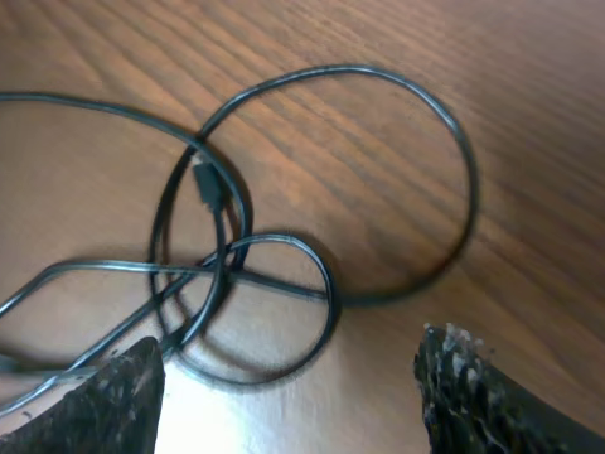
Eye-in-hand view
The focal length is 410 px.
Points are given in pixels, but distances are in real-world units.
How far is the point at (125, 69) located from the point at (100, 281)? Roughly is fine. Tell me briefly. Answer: Straight line: 12 cm.
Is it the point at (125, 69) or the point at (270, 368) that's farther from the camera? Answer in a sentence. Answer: The point at (125, 69) is the more distant one.
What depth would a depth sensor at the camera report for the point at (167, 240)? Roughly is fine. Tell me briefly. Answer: Around 20 cm.
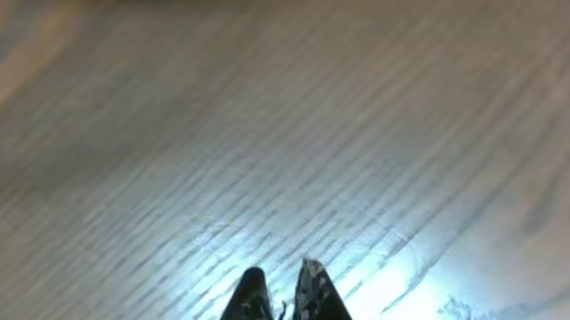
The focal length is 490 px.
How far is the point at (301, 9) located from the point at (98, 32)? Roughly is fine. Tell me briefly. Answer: Straight line: 7 cm.
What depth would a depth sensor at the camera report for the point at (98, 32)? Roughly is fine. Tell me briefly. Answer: Around 17 cm.
